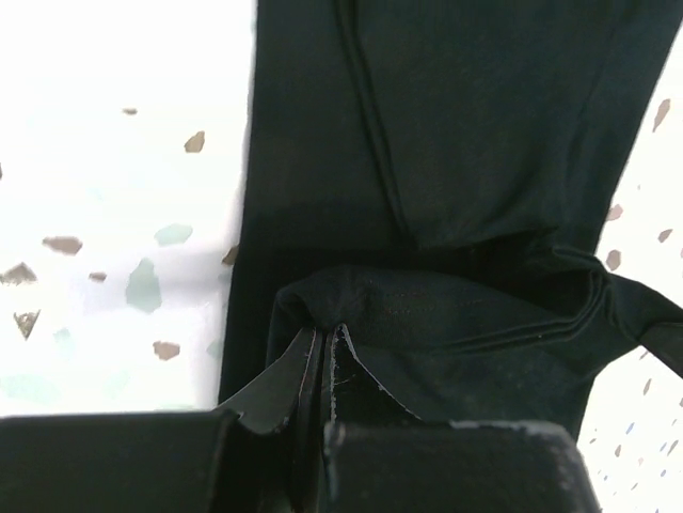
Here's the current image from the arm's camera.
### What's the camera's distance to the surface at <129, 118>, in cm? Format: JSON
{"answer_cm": 14.0}

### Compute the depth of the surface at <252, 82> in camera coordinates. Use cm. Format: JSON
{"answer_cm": 15.4}

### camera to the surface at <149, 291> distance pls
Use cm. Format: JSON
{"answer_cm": 16.1}

